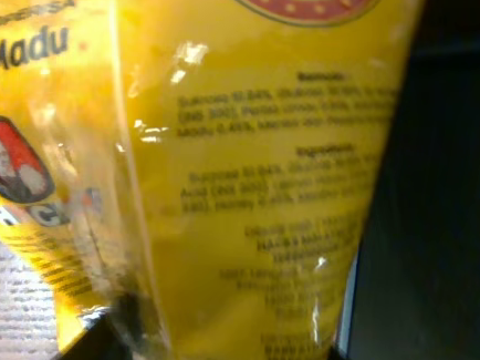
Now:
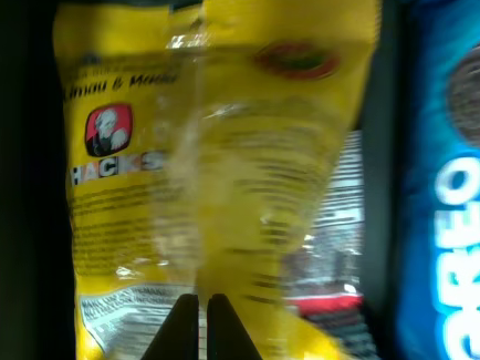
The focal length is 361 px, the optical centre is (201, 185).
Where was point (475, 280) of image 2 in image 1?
out of view
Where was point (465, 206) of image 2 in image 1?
out of view
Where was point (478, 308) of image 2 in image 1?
out of view
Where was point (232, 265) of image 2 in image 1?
out of view
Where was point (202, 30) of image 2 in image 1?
out of view
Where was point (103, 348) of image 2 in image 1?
out of view
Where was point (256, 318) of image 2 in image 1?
out of view
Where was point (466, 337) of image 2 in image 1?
out of view
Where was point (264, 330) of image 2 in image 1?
out of view
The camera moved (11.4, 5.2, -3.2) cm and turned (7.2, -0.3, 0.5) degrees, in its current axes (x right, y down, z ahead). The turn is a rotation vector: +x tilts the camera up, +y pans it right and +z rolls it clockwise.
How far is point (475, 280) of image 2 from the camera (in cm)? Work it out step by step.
Same point in image 1: out of view, so can't triangulate
Depth ~ 12.7 cm
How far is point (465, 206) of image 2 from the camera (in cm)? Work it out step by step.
Same point in image 1: out of view, so can't triangulate
Depth ~ 12.4 cm
